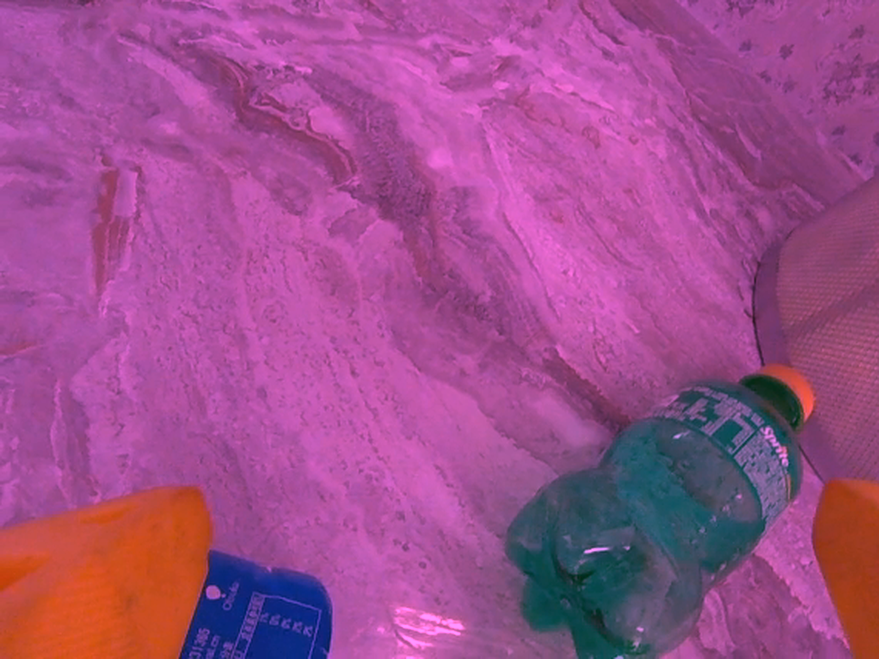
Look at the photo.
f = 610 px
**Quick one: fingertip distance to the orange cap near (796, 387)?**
216 mm

